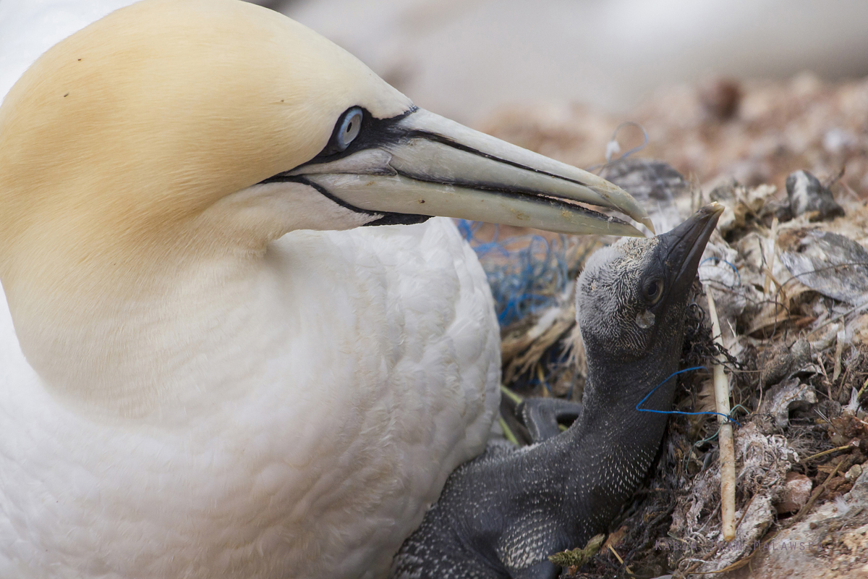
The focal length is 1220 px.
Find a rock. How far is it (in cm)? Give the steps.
Pixel: (811, 197)
Edge pixels: (786, 177), (842, 216)
Size in pixels = sqrt((842 - 786)^2 + (216 - 177)^2) = 68 px
Physical size: about 2.5 cm
Distance = focal length * physical size / size in pixels = 1220 * 2.5 / 68 = 44.9 cm
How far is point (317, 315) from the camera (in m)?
0.332
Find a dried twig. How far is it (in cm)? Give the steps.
Pixel: (723, 432)
Edge pixels: (707, 285), (730, 540)
Size in pixels = sqrt((730 - 707)^2 + (540 - 285)^2) = 256 px
Physical size: about 7.5 cm
Distance = focal length * physical size / size in pixels = 1220 * 7.5 / 256 = 35.7 cm
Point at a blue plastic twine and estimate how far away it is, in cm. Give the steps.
Pixel: (675, 410)
Edge pixels: (646, 394), (741, 423)
Size in pixels = sqrt((741 - 646)^2 + (423 - 394)^2) = 99 px
Physical size: about 3.0 cm
Distance = focal length * physical size / size in pixels = 1220 * 3.0 / 99 = 37.0 cm
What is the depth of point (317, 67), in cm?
29.1
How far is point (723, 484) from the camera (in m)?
0.354
